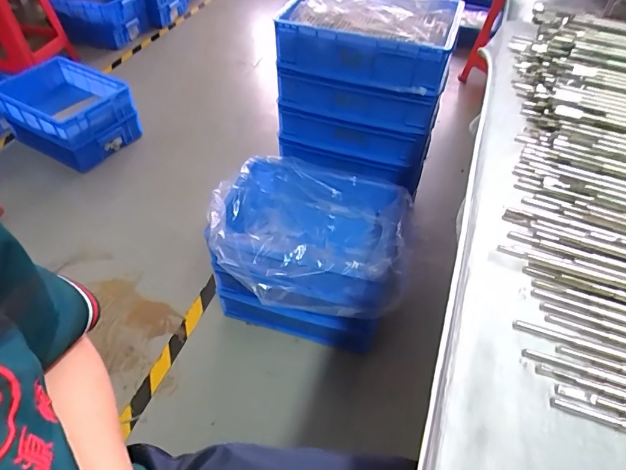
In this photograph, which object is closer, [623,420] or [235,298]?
[623,420]

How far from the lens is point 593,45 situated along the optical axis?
0.458m

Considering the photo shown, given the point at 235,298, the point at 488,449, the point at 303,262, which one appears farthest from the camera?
the point at 235,298

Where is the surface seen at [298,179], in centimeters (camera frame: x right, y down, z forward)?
(-3.6, -14.2, 112.2)

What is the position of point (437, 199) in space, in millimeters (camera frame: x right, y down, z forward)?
(465, -133, 1634)

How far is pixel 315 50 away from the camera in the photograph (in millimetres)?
1001

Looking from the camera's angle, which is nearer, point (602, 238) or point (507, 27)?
point (602, 238)

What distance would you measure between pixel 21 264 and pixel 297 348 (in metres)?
0.910

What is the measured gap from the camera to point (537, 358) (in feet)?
0.965

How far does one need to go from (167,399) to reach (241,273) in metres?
0.393

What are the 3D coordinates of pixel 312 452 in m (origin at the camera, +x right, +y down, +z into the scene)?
(0.000, 0.218, 0.441)

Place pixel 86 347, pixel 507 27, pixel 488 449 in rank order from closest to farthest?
pixel 488 449 < pixel 86 347 < pixel 507 27

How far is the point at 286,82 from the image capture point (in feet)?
3.586

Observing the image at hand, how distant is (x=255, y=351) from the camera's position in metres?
1.095

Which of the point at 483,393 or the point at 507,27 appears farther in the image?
the point at 507,27

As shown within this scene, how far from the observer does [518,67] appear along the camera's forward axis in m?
0.537

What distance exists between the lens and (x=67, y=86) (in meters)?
1.673

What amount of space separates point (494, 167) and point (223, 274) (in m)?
0.738

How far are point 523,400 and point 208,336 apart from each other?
91.5 centimetres

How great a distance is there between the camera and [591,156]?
1.275ft

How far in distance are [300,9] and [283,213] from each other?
49.6 cm

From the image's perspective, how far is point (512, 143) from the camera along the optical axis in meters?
0.451

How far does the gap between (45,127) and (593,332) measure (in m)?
1.637
